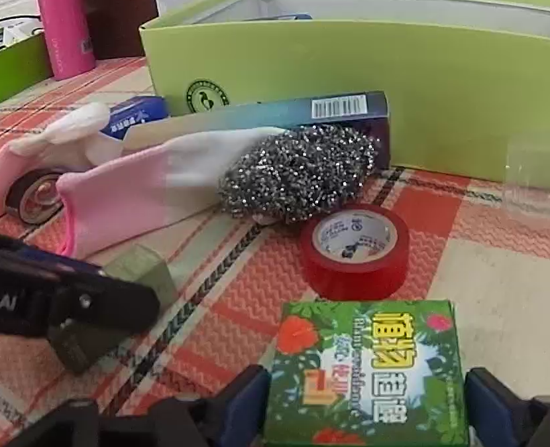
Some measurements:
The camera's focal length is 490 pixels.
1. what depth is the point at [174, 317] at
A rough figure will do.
About 8 inches.
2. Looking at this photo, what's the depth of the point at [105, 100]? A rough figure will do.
About 18 inches.
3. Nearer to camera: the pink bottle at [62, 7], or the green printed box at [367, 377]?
The green printed box.
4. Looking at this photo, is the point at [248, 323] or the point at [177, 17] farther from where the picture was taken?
The point at [177, 17].
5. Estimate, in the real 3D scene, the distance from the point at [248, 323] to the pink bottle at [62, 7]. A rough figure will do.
About 23 inches.
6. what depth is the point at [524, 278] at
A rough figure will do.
About 8 inches.
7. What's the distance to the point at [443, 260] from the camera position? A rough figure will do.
About 8 inches.
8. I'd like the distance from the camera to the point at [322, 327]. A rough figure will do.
About 6 inches.
